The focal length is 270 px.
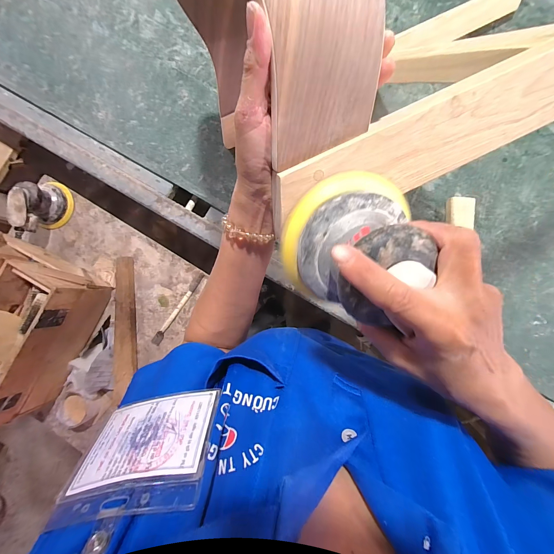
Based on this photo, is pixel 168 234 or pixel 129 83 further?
pixel 168 234

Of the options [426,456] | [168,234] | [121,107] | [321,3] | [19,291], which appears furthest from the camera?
[168,234]

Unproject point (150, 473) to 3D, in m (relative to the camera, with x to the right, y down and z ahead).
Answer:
(-0.079, 0.122, 0.168)

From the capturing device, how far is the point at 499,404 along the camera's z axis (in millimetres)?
186

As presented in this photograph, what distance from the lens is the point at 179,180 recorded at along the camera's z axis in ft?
2.129

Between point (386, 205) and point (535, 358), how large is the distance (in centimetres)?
59.8

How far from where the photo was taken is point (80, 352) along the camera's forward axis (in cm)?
64.1

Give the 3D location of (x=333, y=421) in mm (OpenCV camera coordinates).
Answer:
(44, 112, 209)

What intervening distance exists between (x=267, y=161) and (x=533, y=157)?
69.0 cm

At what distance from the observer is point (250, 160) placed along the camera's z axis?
0.212 metres

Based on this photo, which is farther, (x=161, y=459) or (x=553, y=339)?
(x=553, y=339)

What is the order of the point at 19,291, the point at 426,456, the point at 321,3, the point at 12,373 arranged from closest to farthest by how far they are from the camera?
1. the point at 321,3
2. the point at 426,456
3. the point at 12,373
4. the point at 19,291

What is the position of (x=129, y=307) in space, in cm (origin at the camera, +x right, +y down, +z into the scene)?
(-35.1, 7.3, 63.9)

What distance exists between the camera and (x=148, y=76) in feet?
2.168

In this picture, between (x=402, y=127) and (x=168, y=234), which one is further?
(x=168, y=234)

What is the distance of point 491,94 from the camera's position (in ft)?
0.689

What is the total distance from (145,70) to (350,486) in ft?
2.909

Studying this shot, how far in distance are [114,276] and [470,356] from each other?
27.77 inches

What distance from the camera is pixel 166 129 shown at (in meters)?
0.655

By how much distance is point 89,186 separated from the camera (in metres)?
1.269

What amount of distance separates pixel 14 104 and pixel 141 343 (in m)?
0.688

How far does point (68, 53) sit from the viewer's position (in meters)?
0.681

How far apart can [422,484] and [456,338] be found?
0.111m
